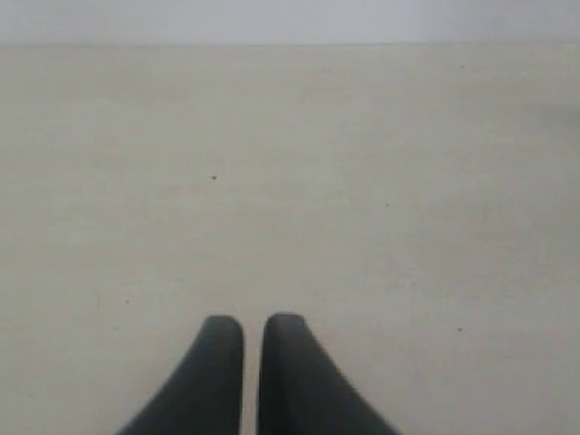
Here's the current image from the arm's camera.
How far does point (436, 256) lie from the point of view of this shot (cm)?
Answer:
43.5cm
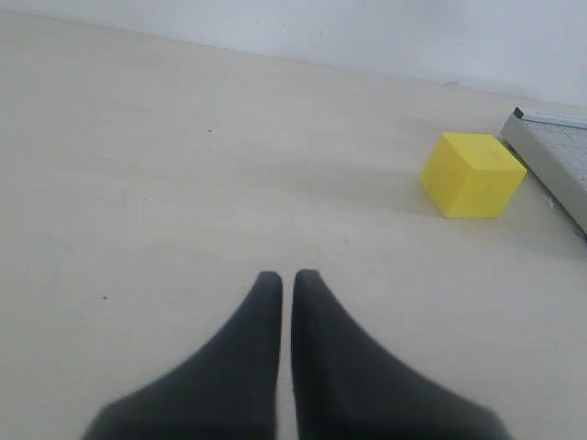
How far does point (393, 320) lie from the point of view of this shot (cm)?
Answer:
32.7cm
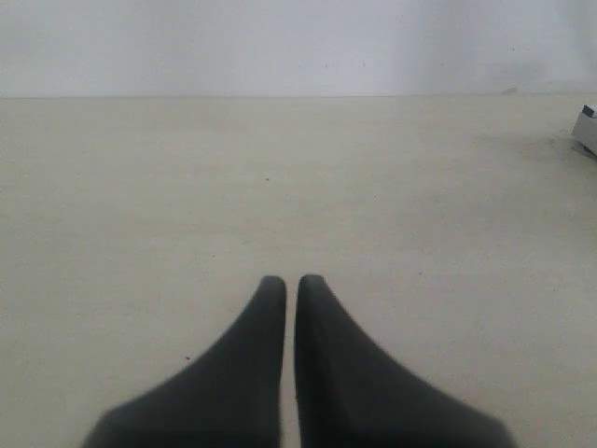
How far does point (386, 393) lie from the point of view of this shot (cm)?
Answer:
6.4cm
